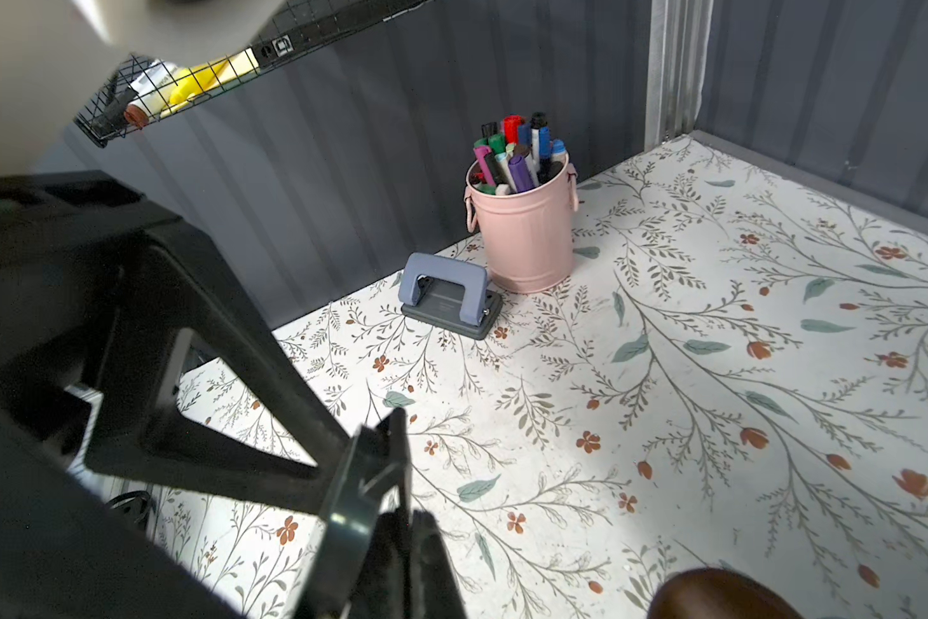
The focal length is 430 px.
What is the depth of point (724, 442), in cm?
29.7
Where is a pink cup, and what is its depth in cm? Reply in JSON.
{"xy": [524, 222], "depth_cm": 39.4}
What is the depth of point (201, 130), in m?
0.458
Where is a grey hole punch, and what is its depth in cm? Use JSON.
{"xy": [448, 296], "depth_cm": 46.1}
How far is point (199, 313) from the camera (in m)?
0.092
